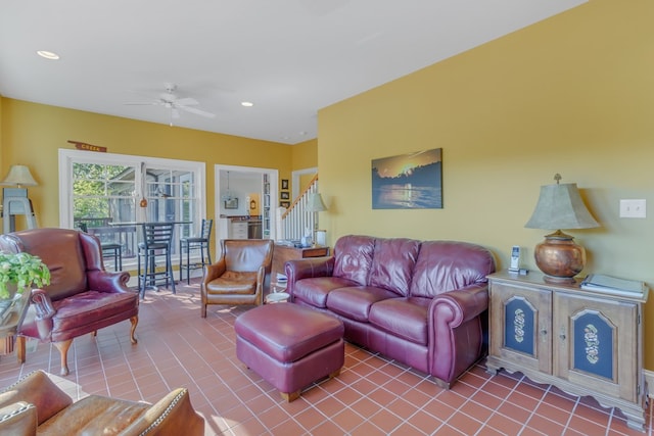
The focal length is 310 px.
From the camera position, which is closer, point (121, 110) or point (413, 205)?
point (413, 205)

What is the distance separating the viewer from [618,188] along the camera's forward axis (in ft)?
7.35

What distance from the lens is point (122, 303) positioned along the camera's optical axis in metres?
2.84

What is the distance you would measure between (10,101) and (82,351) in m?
3.78

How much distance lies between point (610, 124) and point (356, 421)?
2722 millimetres

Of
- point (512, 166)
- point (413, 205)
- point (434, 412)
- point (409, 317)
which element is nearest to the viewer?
point (434, 412)

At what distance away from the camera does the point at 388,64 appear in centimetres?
333

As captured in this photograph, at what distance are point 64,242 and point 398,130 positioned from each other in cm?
375

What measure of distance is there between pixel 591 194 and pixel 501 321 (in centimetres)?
118

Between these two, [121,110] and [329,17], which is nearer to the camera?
[329,17]

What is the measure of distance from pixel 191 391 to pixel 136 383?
47cm

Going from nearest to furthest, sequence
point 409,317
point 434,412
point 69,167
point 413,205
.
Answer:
point 434,412, point 409,317, point 413,205, point 69,167

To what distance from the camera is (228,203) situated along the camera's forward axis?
32.1 ft

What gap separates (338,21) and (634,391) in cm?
324

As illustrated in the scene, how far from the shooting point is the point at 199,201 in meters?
5.95

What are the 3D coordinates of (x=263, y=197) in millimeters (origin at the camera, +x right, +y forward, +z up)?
(-1462, 7117, 468)

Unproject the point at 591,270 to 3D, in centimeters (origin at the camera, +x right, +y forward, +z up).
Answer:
(202, 238, -40)

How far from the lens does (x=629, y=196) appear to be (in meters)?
2.19

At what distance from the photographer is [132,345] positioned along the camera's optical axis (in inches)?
115

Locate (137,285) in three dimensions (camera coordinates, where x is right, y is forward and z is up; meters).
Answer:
(-3.16, 5.19, -1.13)

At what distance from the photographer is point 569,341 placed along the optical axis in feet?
6.80

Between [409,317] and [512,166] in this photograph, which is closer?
[409,317]

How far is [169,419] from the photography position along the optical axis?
95 centimetres
